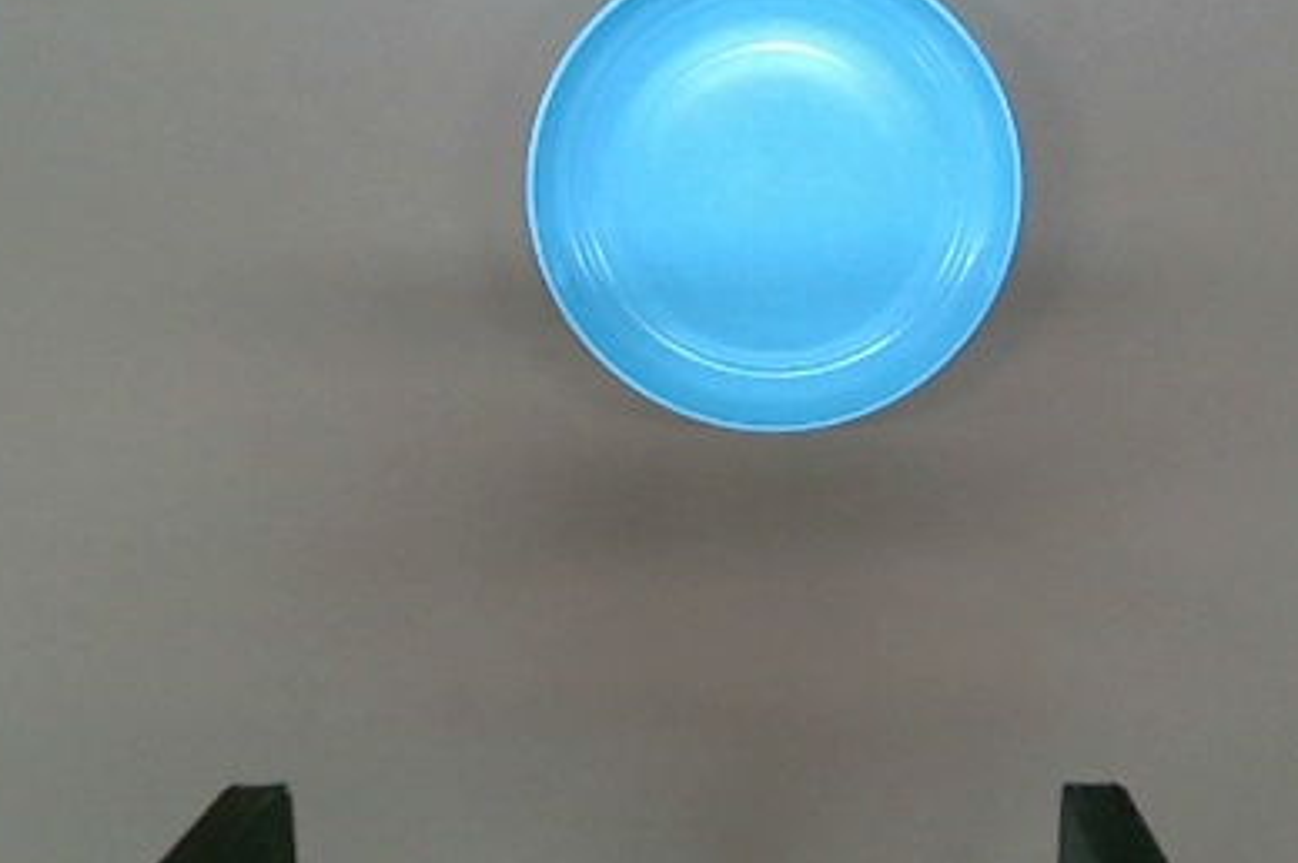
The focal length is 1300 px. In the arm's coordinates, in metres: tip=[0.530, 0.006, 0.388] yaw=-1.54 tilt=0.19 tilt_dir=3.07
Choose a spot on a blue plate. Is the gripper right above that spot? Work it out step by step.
Blue plate: at (777, 229)
Where the gripper would land: (754, 220)
Gap right in the picture ~ 0.010 m
Gap up in the picture ~ -0.004 m
Picture right, in the arm's axes = (cos(yaw), sin(yaw)) = (cos(-1.54), sin(-1.54)) = (0.031, -1.000)
Picture up, in the arm's axes = (-sin(yaw), cos(yaw)) = (1.000, 0.031)
Move = gap right * picture right + gap up * picture up = 0.010 * (0.031, -1.000) + (-0.004) * (1.000, 0.031) = (-0.004, -0.010) m
Target = tip + move = (0.530, 0.006) + (-0.004, -0.010) = (0.526, -0.004) m
Length of the move = sqrt((-0.004)**2 + (-0.010)**2) = 0.011 m
Lined up (within 0.02 m)? 0.011 < 0.02, so yes
